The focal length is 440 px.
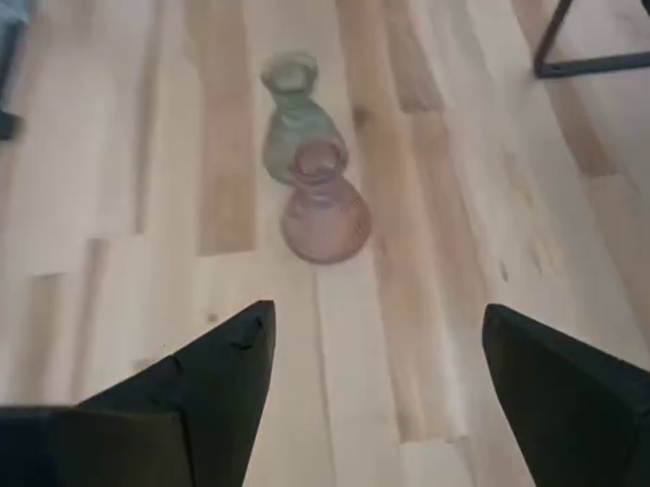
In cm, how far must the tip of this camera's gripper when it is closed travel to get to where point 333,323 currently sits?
21.0

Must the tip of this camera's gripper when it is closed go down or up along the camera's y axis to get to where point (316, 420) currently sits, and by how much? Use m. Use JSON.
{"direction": "down", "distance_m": 0.097}

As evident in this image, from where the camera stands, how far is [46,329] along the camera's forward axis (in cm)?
32.8

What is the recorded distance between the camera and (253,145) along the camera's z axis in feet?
1.264

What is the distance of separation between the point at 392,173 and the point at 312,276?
0.110 meters

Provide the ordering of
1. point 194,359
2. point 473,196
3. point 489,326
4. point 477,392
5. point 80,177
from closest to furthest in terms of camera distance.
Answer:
point 194,359, point 489,326, point 477,392, point 473,196, point 80,177

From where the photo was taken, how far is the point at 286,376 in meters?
0.302

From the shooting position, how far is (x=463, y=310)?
313mm

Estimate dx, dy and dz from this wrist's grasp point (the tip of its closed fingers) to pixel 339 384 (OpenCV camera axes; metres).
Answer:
(-0.004, 0.076, 0.189)

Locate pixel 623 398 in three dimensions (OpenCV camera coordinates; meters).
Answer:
(0.043, 0.022, 0.061)

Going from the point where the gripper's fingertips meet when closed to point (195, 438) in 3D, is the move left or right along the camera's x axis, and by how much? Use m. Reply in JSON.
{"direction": "left", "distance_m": 0.033}

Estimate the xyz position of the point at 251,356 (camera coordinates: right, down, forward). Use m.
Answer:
(-0.014, 0.022, 0.086)

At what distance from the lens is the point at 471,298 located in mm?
316

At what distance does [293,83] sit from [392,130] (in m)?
0.120

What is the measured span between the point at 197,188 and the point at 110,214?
7.3cm

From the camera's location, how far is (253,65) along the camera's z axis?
1.392ft

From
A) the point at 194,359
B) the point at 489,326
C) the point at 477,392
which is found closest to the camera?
the point at 194,359

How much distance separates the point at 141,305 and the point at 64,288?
0.064 metres

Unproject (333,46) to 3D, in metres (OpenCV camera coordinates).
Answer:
(0.009, -0.191, 0.428)

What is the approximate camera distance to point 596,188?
34.5cm

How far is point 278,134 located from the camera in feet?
1.135

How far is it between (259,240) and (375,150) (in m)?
0.124

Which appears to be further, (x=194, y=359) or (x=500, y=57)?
(x=500, y=57)

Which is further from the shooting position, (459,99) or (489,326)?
(459,99)

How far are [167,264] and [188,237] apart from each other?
27 millimetres

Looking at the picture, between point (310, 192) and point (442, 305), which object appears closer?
point (310, 192)

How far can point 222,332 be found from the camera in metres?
0.087
